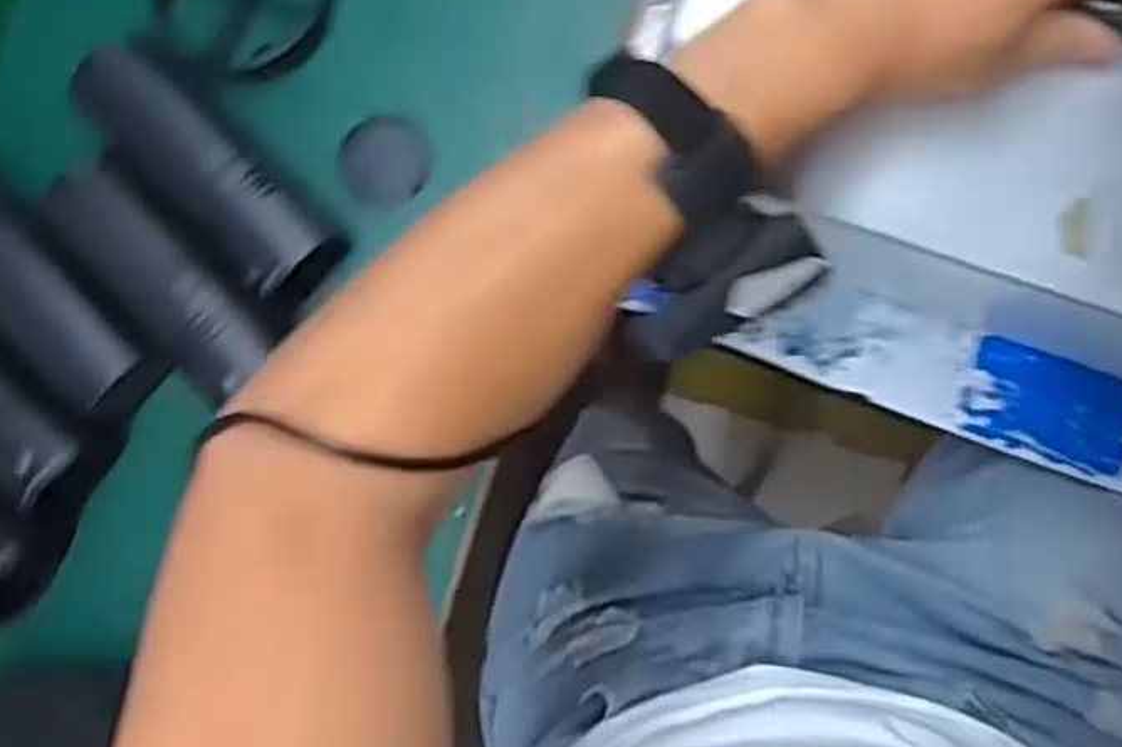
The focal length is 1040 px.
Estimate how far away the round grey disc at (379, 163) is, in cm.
59.3
